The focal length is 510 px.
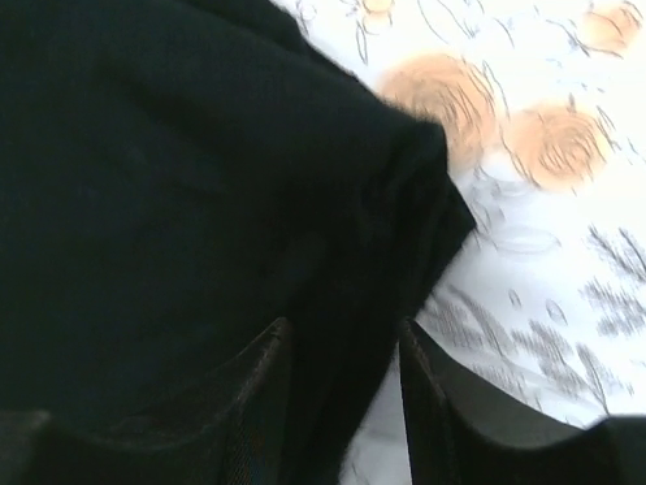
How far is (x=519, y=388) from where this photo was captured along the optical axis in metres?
0.159

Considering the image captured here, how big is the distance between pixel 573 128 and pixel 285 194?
0.302 ft

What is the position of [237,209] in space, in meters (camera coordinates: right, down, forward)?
(-0.027, -0.010, 0.164)

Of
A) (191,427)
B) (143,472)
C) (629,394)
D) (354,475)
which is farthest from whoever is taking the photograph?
(354,475)

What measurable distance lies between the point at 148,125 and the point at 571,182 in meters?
0.135

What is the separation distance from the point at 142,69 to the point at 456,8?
0.336 feet

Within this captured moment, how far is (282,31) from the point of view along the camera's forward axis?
0.567ft

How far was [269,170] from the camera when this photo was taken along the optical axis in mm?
160

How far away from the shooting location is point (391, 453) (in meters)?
0.170

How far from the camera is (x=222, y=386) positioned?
93 millimetres

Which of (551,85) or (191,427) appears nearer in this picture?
(191,427)

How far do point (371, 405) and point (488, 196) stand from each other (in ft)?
0.256

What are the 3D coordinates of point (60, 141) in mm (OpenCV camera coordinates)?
(-87, -34, 175)

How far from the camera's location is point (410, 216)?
0.156 m

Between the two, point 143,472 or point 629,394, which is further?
point 629,394

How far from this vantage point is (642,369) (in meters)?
0.150

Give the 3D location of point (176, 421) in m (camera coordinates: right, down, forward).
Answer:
(-0.022, 0.026, 0.075)

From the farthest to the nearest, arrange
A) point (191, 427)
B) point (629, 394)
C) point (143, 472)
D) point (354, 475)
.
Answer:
point (354, 475) > point (629, 394) > point (191, 427) > point (143, 472)

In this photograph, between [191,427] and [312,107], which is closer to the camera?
[191,427]

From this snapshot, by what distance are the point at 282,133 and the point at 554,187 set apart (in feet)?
0.282

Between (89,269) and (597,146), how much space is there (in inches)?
6.59

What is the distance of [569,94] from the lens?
0.512ft

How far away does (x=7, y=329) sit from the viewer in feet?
0.578
